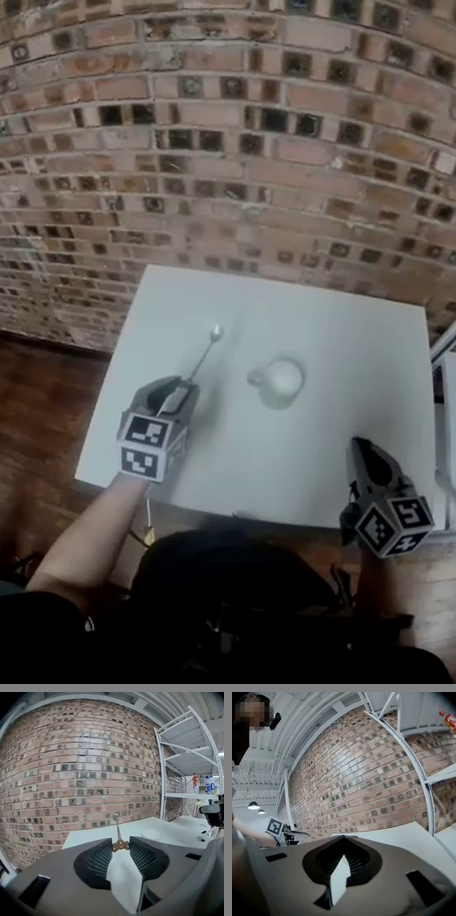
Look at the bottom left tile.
Query: Find the distance between pixel (133, 842) and pixel (148, 840). Measure in meters.
Result: 0.025
Query: Tell me the distance between pixel (113, 775) and pixel (139, 762). Measure in meters.
Result: 0.301
Query: What's the depth to pixel (152, 832)? Measure in meters.
Result: 0.233
Query: Determine the additional camera distance of pixel (123, 778) over pixel (148, 840). Measure in meters.
Result: 0.424
Query: Which of the two, pixel (139, 762) or pixel (133, 842), is further from the camera?
Result: pixel (139, 762)
Query: Which one is farther, camera-wise: pixel (113, 775) or pixel (151, 800)?
Result: pixel (151, 800)
Query: What's the as-the-crow-flies distance from pixel (123, 778) to pixel (152, 832)? Measure in meters.
Result: 0.433
